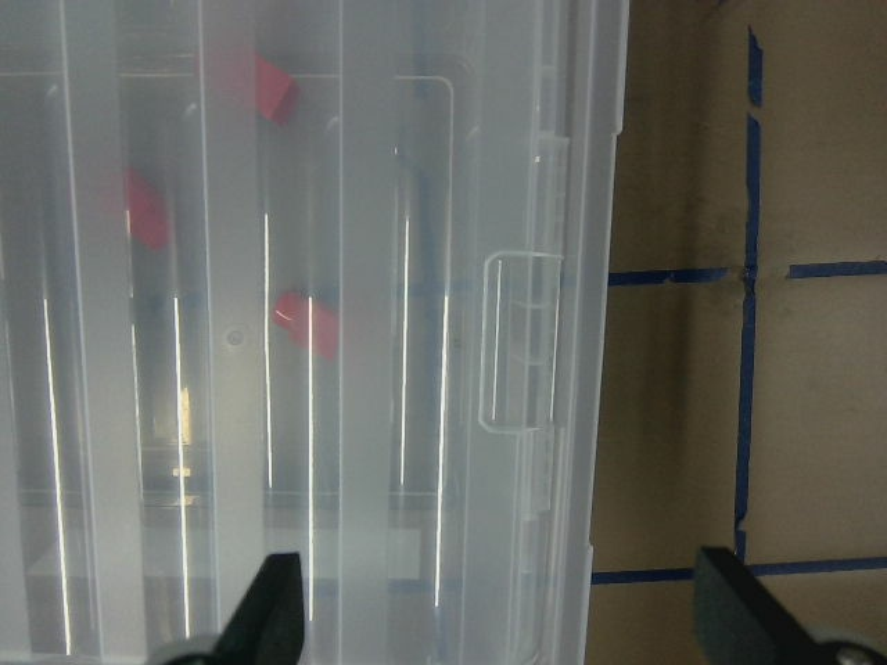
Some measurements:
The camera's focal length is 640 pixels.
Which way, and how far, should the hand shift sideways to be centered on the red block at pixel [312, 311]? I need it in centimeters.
Left: 7.7 centimeters
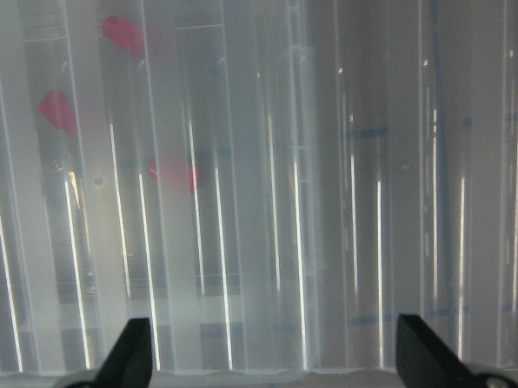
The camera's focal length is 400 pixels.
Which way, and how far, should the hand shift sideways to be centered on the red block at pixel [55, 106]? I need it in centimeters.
Left: 16.5 centimeters
